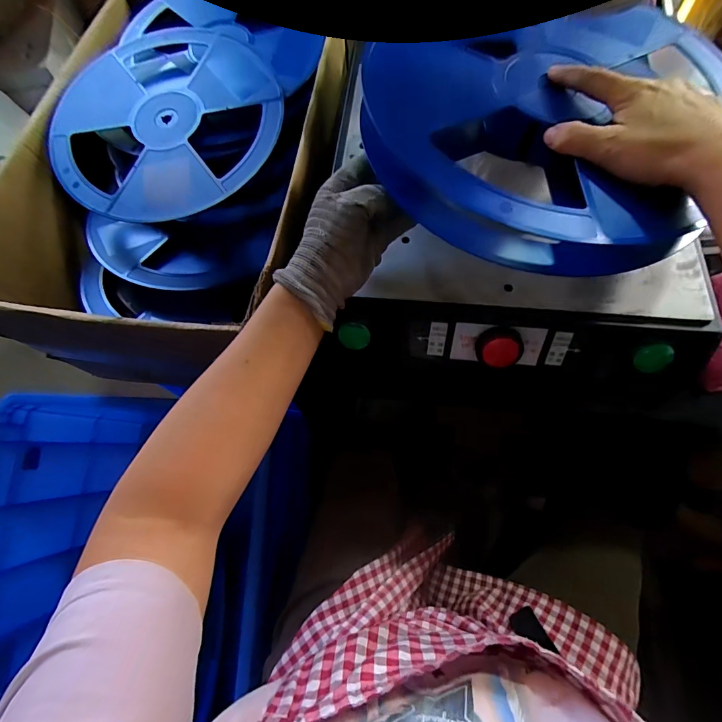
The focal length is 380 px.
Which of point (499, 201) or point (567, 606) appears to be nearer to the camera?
point (499, 201)

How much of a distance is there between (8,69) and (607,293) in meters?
1.713

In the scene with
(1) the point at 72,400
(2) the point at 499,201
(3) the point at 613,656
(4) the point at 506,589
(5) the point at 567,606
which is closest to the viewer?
(2) the point at 499,201

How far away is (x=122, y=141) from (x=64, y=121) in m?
0.083

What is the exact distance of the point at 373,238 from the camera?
330 millimetres

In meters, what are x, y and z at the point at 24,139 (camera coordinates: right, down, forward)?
(-0.467, -0.307, 0.529)

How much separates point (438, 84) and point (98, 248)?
0.495m

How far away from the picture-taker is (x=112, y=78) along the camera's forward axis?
0.557 metres

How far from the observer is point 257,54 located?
567mm

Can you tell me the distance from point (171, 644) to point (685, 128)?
0.435 metres

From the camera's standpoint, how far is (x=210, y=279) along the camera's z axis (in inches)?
21.79

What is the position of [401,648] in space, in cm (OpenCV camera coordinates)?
(2.8, 19.9, 26.3)

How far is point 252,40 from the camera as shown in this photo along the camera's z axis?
58.1 cm

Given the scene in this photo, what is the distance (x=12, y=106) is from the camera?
1.169 m

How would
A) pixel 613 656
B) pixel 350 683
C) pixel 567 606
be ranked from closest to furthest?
1. pixel 350 683
2. pixel 613 656
3. pixel 567 606

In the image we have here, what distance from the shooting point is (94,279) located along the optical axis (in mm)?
551

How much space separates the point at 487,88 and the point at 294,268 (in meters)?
0.219

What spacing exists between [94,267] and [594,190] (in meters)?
0.627

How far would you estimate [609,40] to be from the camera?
35.2 cm

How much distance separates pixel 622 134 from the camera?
262 millimetres

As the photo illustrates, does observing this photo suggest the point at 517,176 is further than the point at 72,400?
No

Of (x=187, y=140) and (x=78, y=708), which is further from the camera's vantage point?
(x=187, y=140)

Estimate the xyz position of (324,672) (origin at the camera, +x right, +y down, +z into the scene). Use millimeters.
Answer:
(-24, 208, 255)
